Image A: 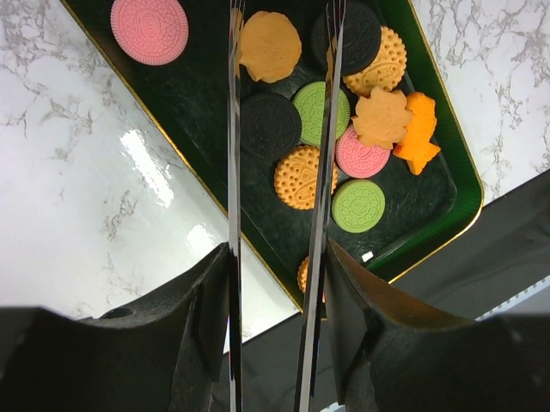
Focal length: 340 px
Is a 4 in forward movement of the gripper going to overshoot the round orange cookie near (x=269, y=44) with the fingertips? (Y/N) N
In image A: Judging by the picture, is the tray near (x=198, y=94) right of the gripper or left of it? left
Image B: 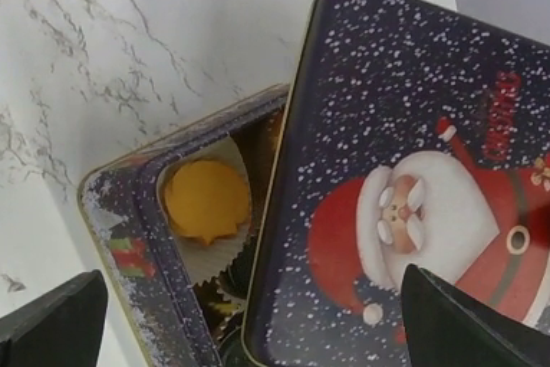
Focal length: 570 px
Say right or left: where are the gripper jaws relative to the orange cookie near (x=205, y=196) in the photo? right
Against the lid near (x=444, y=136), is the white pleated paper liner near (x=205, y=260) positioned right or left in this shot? left
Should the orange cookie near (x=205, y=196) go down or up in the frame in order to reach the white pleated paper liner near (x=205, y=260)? down
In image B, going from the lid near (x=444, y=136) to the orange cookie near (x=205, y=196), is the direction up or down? down
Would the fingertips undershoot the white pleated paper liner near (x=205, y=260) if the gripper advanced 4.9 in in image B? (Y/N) N
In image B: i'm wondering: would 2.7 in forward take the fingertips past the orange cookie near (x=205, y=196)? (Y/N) N
